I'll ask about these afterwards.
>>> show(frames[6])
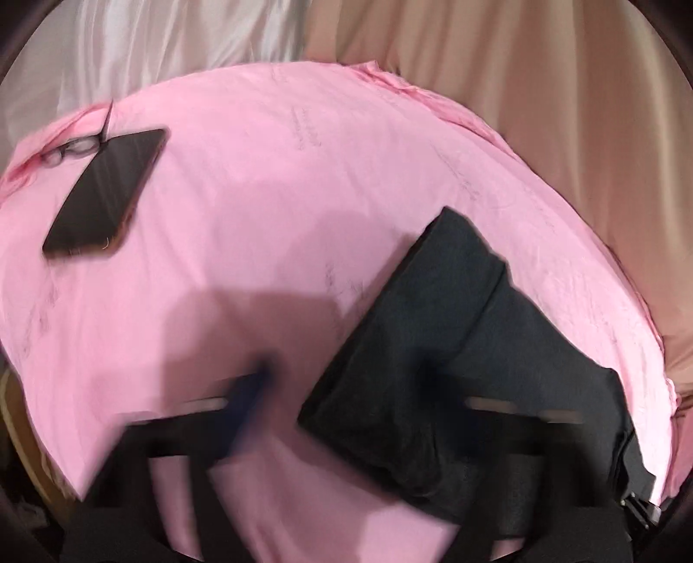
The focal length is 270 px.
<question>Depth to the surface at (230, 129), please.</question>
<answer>The camera is 0.21 meters from the surface at (230, 129).</answer>
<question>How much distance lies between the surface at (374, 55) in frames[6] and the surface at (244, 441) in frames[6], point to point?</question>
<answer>Close to 0.63 meters.</answer>
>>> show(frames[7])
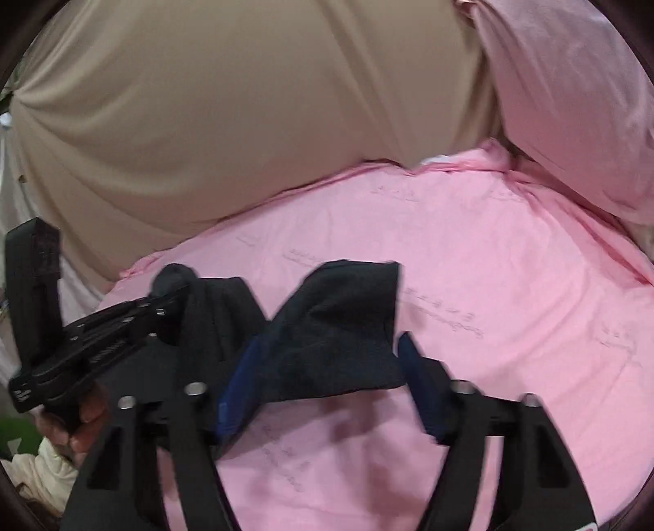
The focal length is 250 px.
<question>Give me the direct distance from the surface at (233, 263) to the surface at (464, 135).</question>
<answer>They're about 0.51 meters apart.</answer>
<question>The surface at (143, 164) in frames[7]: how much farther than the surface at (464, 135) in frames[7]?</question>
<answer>0.07 meters farther.</answer>
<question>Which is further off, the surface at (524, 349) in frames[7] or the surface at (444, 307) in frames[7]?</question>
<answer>The surface at (444, 307) in frames[7], it's more distant.</answer>
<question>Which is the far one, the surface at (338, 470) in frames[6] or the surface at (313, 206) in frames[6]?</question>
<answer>The surface at (313, 206) in frames[6] sits farther back.</answer>
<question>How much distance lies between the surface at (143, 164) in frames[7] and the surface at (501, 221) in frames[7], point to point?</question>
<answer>~0.70 meters</answer>
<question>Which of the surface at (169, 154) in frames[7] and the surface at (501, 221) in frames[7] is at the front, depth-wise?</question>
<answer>The surface at (501, 221) in frames[7] is closer to the camera.</answer>
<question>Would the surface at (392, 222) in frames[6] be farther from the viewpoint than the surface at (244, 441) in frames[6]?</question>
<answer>Yes.</answer>
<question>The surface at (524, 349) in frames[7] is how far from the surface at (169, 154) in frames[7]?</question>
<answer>Looks like 0.65 meters.</answer>
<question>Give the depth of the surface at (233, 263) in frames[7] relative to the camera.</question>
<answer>Looks like 0.48 meters.</answer>
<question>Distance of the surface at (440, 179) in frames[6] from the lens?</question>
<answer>Its depth is about 0.27 meters.</answer>
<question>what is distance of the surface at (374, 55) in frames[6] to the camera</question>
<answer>Around 0.40 meters.</answer>
